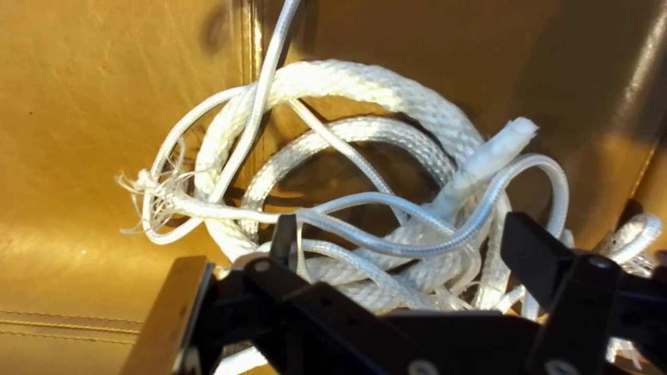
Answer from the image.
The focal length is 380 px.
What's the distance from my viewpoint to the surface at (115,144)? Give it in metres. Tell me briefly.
The distance between the lens and the surface at (115,144) is 0.236 m.
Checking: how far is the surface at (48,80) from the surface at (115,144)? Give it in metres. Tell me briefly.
Straight-line distance, the surface at (48,80) to the surface at (115,144): 0.050 m.
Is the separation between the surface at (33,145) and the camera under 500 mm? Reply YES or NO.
YES
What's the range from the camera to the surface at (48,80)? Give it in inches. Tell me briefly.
The camera is separated from the surface at (48,80) by 8.8 in.
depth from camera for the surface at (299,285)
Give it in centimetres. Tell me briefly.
The estimated depth of the surface at (299,285) from the camera is 10.8 cm.
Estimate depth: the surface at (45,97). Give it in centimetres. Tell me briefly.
Along the camera's viewing axis, the surface at (45,97) is 22.7 cm out.
